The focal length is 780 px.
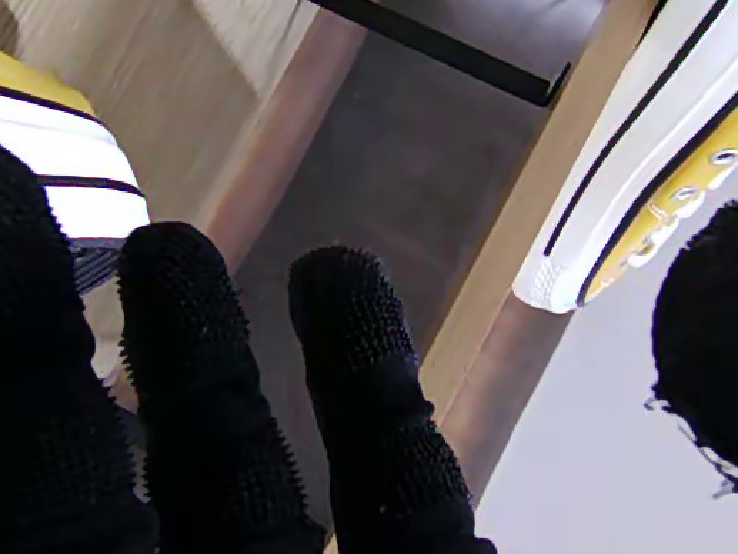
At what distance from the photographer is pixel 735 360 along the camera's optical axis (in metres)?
0.076

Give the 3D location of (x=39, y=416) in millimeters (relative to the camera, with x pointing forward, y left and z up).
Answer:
(72, 32, -13)

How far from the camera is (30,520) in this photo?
0.224ft

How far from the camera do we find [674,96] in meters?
0.236

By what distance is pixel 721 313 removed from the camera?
0.255 feet

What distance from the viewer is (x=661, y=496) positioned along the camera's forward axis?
0.430 metres

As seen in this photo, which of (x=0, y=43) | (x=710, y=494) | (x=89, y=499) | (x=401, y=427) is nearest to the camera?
(x=89, y=499)

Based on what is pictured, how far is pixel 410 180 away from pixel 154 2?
21.2 cm

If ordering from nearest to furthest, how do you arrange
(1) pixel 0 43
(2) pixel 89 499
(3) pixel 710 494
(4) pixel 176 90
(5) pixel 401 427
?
1. (2) pixel 89 499
2. (5) pixel 401 427
3. (1) pixel 0 43
4. (4) pixel 176 90
5. (3) pixel 710 494

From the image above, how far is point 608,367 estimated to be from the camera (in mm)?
445

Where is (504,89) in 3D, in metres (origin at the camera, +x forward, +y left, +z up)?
(0.425, -0.069, 0.099)

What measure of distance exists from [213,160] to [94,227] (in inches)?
10.44

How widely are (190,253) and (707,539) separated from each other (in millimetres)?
399

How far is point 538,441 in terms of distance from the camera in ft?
1.449

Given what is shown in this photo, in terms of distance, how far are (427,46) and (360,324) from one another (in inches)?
13.39

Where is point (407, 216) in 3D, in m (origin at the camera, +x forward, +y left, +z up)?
(0.465, -0.021, 0.036)

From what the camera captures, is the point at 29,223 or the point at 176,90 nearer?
the point at 29,223

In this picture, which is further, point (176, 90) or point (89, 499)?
point (176, 90)

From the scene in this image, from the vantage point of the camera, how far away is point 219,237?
1.535ft

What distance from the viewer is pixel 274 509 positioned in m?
0.097

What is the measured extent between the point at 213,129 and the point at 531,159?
0.218 meters

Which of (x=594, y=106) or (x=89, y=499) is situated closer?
(x=89, y=499)

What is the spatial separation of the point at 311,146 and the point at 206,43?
131 mm
